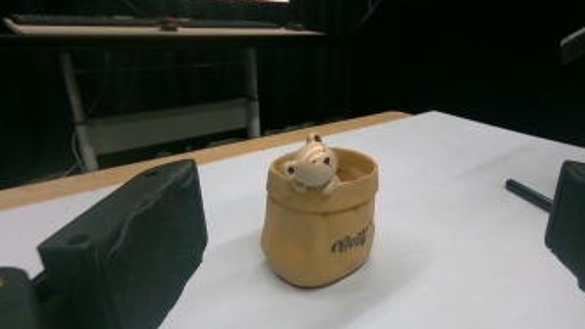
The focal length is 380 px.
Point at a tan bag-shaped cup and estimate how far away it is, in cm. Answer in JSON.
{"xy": [317, 230], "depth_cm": 24.7}
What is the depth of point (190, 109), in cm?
175.7
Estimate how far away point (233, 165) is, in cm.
46.3
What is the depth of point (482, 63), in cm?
118.6
